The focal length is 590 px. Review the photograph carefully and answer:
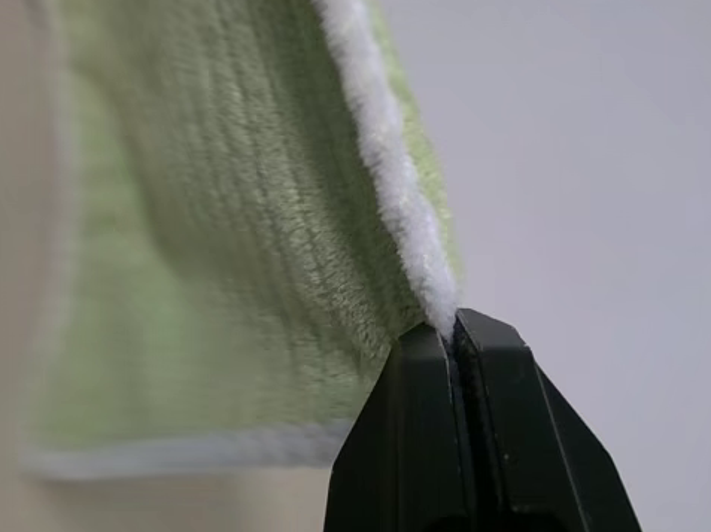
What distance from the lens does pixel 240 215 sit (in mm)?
115

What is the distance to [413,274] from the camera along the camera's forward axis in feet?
0.281

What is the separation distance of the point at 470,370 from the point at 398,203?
0.027 metres

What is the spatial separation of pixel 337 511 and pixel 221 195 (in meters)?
0.075

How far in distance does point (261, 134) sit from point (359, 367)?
4.7 cm

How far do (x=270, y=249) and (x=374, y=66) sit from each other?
39 mm

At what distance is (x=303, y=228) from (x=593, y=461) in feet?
0.206

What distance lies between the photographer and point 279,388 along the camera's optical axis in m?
0.113

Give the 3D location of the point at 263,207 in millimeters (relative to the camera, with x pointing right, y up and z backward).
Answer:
(-17, 11, -110)

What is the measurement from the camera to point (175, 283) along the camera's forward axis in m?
0.147

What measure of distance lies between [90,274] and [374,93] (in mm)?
114

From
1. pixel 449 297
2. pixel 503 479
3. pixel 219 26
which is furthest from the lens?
pixel 219 26

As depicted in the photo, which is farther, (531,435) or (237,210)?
(237,210)

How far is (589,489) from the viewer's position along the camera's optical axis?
5.9 centimetres

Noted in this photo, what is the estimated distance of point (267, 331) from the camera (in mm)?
117

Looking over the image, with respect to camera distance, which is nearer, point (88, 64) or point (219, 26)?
point (219, 26)

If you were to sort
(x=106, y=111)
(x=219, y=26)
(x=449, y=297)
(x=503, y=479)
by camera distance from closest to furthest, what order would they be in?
(x=503, y=479) < (x=449, y=297) < (x=219, y=26) < (x=106, y=111)

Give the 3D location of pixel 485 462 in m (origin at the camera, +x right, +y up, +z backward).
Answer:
(0.014, -0.021, -0.062)

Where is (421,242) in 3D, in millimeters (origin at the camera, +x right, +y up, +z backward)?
(10, 3, -85)

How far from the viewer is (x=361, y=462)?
0.064 meters

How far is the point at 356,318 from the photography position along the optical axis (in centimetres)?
10.1

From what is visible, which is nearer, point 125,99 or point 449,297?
point 449,297

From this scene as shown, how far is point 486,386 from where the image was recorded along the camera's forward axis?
6.8cm
